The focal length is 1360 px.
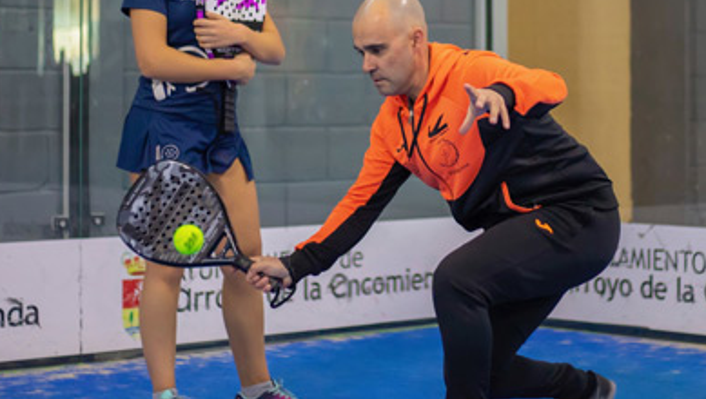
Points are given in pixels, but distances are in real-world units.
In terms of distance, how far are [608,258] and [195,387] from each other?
1692 millimetres

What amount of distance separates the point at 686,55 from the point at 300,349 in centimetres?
222

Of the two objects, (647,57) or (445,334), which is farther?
(647,57)

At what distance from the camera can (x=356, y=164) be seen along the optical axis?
5.94m

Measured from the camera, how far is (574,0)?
6.79 metres

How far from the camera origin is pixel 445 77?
11.0 feet

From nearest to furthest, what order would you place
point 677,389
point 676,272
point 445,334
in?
point 445,334 < point 677,389 < point 676,272

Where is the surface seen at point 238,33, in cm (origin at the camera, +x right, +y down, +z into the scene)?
(-32, -47, 382)

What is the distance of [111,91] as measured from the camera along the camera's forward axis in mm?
5186

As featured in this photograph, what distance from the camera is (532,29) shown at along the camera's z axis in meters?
7.05

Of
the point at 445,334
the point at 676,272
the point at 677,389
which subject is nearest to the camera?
the point at 445,334

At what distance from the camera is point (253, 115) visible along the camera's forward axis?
5658 mm

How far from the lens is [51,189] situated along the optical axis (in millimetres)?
5088

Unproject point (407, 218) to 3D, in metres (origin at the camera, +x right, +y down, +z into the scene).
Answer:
(0.25, 0.09, 6.15)

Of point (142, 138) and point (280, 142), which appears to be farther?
point (280, 142)

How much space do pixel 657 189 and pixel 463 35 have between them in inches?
43.7

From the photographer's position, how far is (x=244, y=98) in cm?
563

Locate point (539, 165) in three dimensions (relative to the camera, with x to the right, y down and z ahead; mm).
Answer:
(472, -85, 3450)

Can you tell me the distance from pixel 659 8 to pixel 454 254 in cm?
318

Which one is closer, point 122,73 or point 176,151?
point 176,151

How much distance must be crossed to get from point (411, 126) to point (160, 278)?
3.02 ft

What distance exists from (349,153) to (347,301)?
0.66m

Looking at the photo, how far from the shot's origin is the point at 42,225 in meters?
5.07
